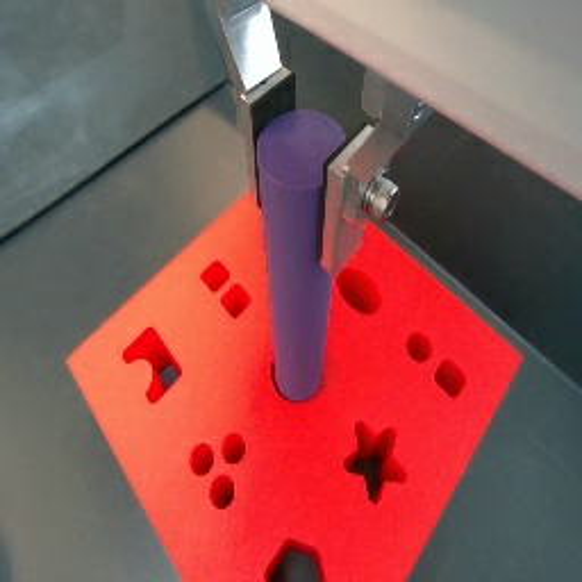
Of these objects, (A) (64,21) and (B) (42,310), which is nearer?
(B) (42,310)

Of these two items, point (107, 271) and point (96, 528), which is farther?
point (107, 271)

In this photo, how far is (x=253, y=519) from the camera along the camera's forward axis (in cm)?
20.3

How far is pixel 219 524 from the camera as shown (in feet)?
0.663

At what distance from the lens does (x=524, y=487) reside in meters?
0.255

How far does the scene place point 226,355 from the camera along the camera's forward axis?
24.7 centimetres

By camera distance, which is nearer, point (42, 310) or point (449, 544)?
point (449, 544)

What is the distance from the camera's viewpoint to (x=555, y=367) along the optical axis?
0.293 metres

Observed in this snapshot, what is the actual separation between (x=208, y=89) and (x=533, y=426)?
429mm

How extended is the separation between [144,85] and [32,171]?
0.449ft

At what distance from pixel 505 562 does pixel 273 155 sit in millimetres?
256

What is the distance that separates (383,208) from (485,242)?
9.25 inches

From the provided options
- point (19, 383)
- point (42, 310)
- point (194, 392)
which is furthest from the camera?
point (42, 310)

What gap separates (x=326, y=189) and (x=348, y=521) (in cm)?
15.3

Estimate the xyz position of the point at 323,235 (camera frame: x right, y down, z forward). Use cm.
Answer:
(1.4, -1.5, 12.6)

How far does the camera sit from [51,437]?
272 mm

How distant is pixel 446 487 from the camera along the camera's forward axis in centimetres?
20.8

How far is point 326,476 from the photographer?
0.213 meters

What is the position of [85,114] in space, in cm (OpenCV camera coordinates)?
(-21.4, -14.2, 37.8)

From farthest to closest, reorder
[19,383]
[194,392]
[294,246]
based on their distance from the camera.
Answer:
[19,383]
[194,392]
[294,246]

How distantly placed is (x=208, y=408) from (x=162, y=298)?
7.7 centimetres

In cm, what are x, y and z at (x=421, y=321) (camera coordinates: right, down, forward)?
(9.9, 1.7, 25.6)

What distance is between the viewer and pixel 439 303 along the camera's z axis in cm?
26.3
